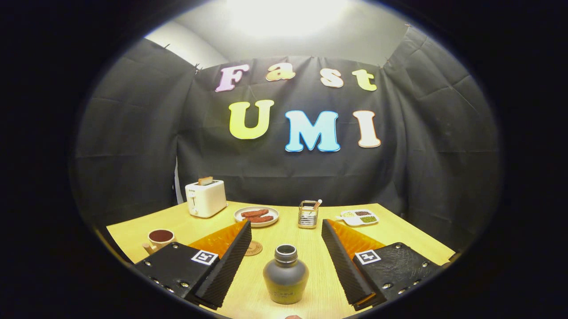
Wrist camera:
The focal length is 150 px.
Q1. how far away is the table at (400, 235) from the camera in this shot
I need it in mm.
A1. Around 328 mm.

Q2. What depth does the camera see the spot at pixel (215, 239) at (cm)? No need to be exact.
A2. Depth: 9 cm.

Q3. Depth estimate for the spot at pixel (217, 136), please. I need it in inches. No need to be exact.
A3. 37 in from the camera.

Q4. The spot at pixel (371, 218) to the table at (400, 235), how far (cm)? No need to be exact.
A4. Roughly 17 cm in a straight line.

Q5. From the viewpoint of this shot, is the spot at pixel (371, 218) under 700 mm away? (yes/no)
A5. Yes

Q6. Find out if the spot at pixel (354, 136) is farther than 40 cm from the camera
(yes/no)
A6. Yes

